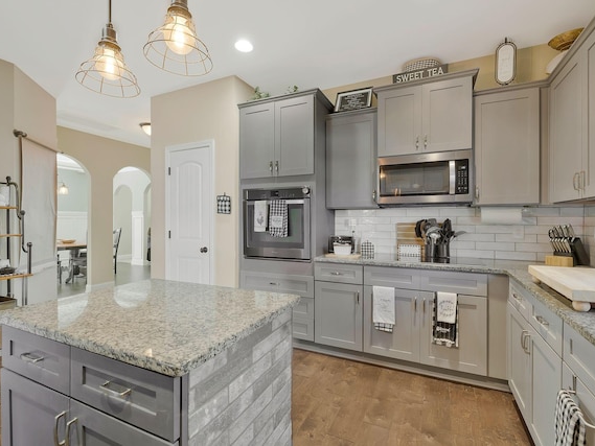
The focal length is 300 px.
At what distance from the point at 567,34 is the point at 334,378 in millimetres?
3238

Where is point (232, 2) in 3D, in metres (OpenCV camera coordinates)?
(-0.47, -1.60, 2.16)

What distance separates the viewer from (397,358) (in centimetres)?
248

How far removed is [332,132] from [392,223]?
1.13m

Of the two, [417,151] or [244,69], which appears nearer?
[417,151]

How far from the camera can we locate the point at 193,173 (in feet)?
11.4

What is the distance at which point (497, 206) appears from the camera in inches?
101

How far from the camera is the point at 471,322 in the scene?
223cm

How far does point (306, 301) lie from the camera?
2860mm

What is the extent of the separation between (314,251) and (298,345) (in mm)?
989

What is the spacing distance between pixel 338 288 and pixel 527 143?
196 centimetres

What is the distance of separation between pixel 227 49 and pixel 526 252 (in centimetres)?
326

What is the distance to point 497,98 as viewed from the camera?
240 cm

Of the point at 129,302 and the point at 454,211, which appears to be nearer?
the point at 129,302

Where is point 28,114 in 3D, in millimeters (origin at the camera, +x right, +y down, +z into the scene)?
(-2883, -1170, 3268)

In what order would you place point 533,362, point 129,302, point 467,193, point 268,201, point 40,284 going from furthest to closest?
point 40,284 → point 268,201 → point 467,193 → point 533,362 → point 129,302

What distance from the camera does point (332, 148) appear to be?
3.05 metres

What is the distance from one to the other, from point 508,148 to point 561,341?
5.55 feet

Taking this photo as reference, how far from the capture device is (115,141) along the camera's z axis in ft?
19.0

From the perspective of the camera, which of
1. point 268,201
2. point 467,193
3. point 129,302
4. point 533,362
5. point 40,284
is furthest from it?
point 40,284

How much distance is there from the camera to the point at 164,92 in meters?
3.71

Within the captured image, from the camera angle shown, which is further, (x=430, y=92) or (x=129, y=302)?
(x=430, y=92)

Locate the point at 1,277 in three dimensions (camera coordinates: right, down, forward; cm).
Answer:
(-269, 50, 278)
